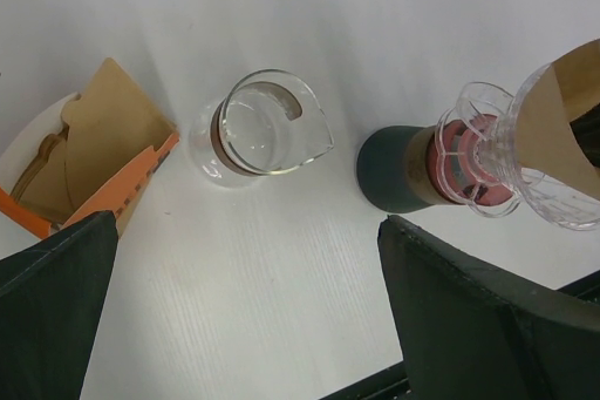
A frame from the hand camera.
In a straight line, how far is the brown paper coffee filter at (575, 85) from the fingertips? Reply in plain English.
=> The brown paper coffee filter at (575, 85) is located 22.0 centimetres from the end effector's fingertips.
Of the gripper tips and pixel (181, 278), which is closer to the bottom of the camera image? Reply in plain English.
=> Pixel (181, 278) is closer to the bottom edge than the gripper tips.
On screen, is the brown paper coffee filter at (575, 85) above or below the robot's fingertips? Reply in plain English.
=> In the 2D image, the brown paper coffee filter at (575, 85) is above the robot's fingertips.
